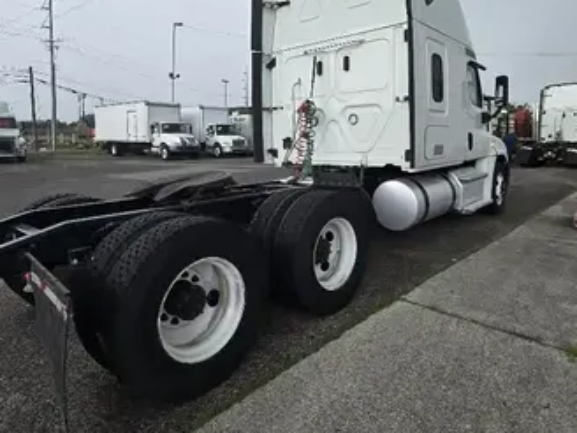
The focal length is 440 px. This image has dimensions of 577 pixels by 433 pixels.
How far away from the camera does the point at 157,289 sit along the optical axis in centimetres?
238

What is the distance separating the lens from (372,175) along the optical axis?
19.0 feet

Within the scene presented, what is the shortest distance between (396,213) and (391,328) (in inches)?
82.5

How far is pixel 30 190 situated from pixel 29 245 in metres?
8.73

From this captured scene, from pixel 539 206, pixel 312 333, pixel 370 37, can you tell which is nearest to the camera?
pixel 312 333

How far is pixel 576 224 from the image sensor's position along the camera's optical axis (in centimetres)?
686

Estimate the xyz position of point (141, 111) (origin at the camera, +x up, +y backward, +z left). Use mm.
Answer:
(6588, -26408, 8913)

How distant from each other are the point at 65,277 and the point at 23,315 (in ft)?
4.80

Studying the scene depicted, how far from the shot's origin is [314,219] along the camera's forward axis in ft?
11.4

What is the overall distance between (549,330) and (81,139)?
46802 mm

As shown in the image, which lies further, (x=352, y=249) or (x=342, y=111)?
(x=342, y=111)

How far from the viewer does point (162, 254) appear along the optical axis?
2415 mm

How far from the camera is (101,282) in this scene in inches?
93.8

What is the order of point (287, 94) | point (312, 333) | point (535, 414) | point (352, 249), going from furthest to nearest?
1. point (287, 94)
2. point (352, 249)
3. point (312, 333)
4. point (535, 414)

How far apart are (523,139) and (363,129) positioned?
16473 mm

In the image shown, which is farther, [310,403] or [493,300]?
[493,300]

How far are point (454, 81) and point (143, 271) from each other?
486 centimetres

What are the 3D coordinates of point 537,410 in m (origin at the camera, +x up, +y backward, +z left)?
(-1.00, -2.43, -1.32)

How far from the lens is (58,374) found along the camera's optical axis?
2046mm

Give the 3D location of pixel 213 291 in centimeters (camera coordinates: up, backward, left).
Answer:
(-44, -286, 46)

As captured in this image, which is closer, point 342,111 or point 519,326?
point 519,326

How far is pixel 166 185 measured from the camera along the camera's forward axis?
4295 millimetres

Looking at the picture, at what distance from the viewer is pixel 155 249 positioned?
2.41 metres
